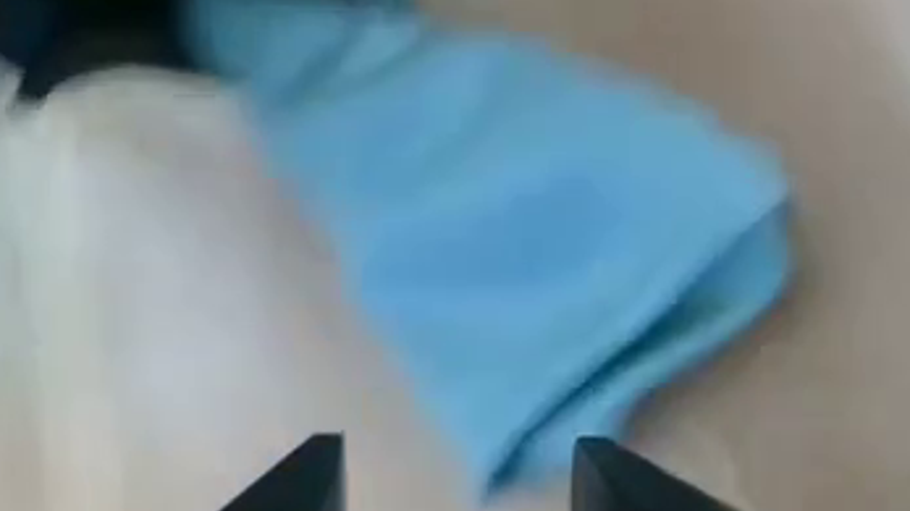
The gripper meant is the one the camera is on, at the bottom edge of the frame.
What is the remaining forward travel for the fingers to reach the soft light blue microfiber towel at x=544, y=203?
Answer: 0.062 metres
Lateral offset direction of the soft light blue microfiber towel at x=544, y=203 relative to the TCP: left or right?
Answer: Right
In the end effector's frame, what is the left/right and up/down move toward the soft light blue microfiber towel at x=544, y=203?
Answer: Right 0.019 metres and up 0.027 metres
